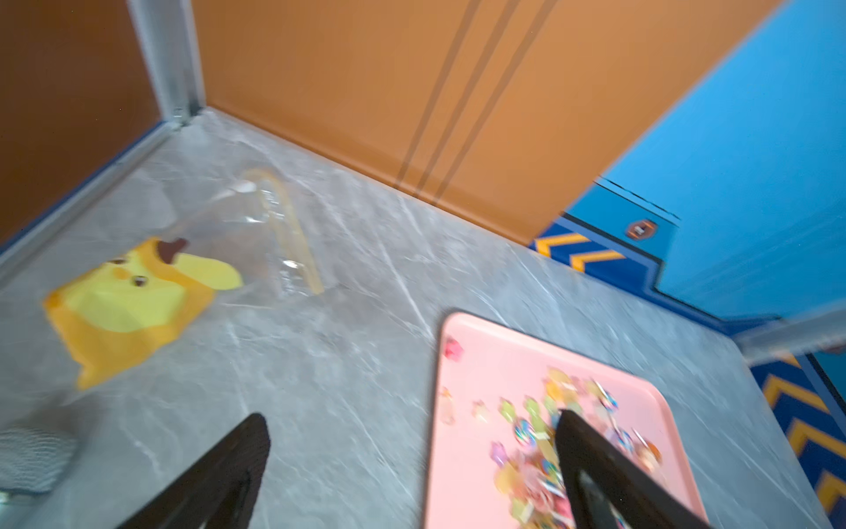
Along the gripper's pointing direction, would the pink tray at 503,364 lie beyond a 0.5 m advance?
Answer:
No.
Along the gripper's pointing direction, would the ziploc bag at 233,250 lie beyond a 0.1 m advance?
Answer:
Yes.
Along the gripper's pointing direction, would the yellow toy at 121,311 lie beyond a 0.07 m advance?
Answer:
Yes.
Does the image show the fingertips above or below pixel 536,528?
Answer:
Above.
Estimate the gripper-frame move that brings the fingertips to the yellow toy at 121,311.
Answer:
Left by 19.5 cm / down by 3.0 cm / forward by 10.0 cm.
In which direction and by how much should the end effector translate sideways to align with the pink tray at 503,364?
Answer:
Right by 11.7 cm.
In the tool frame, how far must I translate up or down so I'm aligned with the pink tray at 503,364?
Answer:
Down by 20.1 cm.
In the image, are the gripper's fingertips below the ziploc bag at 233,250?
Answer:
Yes.
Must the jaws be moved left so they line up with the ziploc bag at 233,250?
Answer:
Yes.
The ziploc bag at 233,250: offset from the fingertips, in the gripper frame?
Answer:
Left by 20.3 cm / down by 5.4 cm / forward by 24.0 cm.
